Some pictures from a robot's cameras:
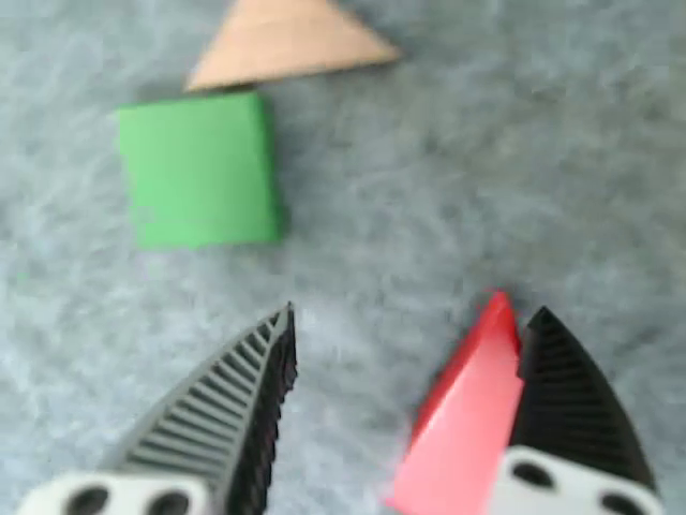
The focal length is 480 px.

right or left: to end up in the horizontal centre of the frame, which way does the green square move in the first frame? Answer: right
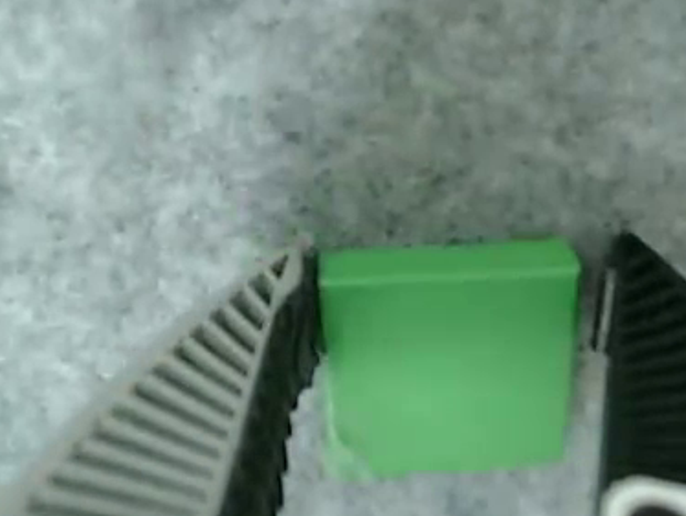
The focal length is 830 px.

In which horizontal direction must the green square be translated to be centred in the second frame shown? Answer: left
